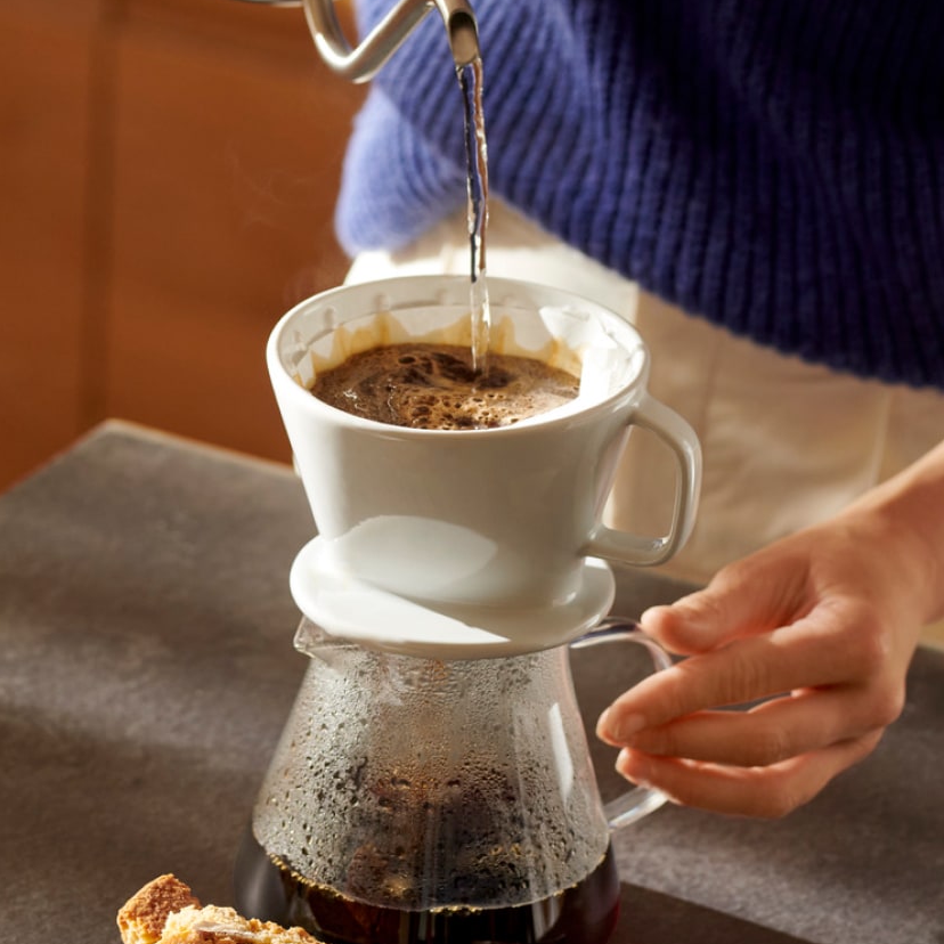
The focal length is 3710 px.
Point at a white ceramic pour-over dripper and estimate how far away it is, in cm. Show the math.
Location: (469, 490)
Edges: (292, 449), (693, 514)
Span in the image = sqrt((693 - 292)**2 + (514 - 449)**2) = 406 px
Real span ~ 13.7 cm
Depth = focal length * real span / span in the image = 3710 * 13.7 / 406 = 125.2 cm
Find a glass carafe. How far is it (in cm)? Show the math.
Location: (441, 822)
Edges: (254, 827), (660, 804)
Span in the image = sqrt((660 - 254)**2 + (827 - 804)**2) = 407 px
Real span ~ 14.2 cm
Depth = focal length * real span / span in the image = 3710 * 14.2 / 407 = 129.4 cm
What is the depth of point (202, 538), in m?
1.621
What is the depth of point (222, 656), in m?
1.525
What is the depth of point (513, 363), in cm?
129.8
